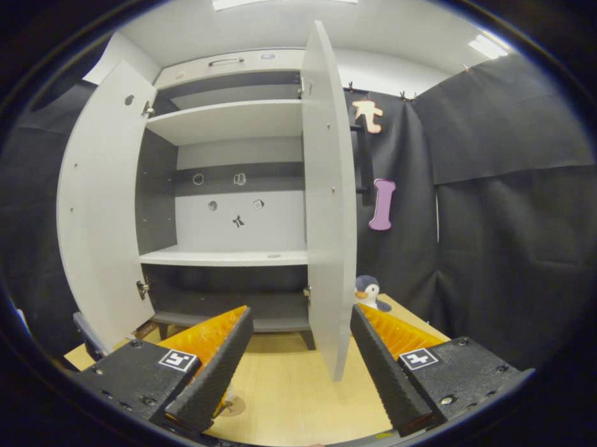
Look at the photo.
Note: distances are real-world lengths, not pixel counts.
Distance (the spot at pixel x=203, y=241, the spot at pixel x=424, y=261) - 118.1 cm
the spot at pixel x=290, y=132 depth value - 64.9 cm
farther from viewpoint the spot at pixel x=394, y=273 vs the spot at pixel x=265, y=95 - the spot at pixel x=394, y=273
